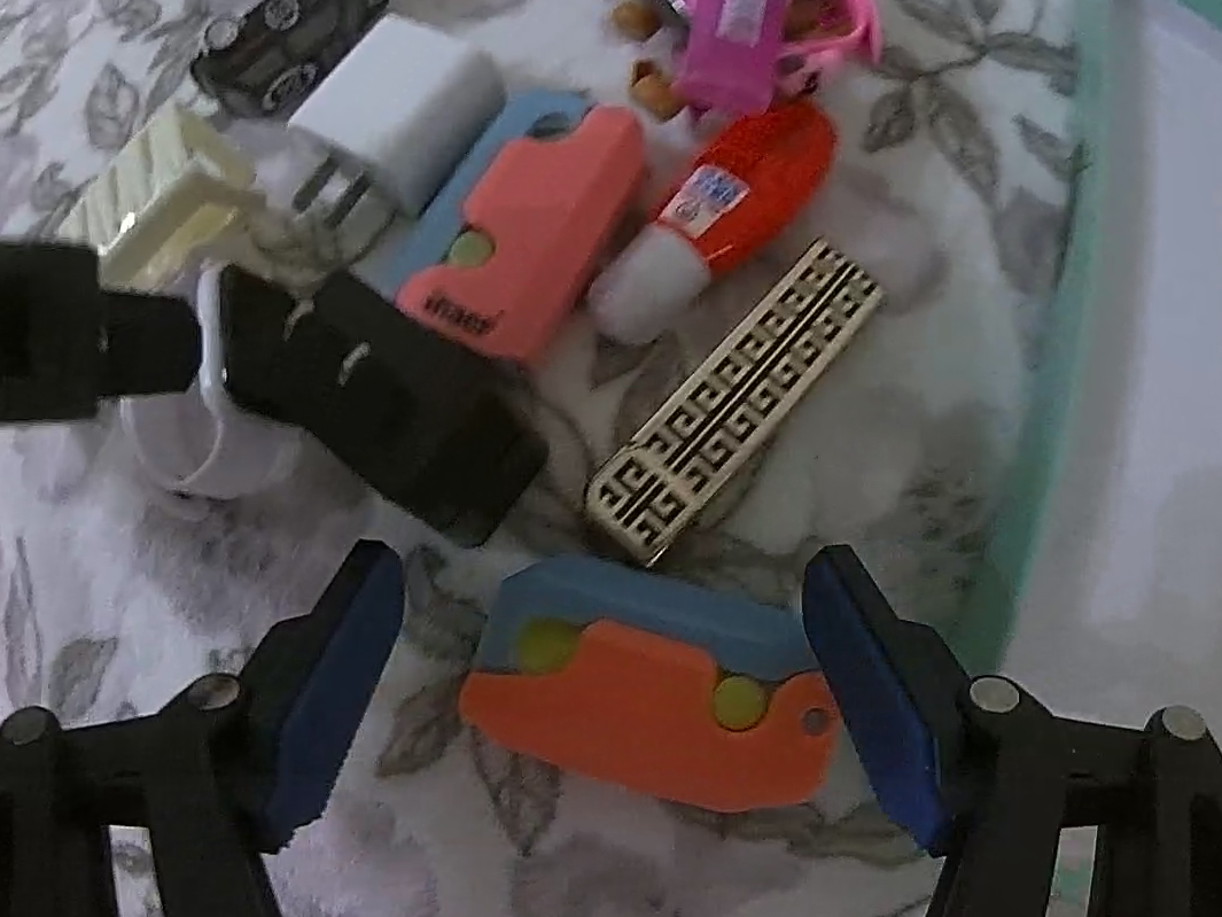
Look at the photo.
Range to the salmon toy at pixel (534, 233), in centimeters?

15.2 centimeters

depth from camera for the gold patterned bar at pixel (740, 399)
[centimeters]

14.1 centimeters

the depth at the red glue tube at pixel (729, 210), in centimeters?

15.2 centimeters

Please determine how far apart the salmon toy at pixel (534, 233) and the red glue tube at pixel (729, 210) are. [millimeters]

43 millimeters

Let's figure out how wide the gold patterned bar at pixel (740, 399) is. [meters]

0.021 meters

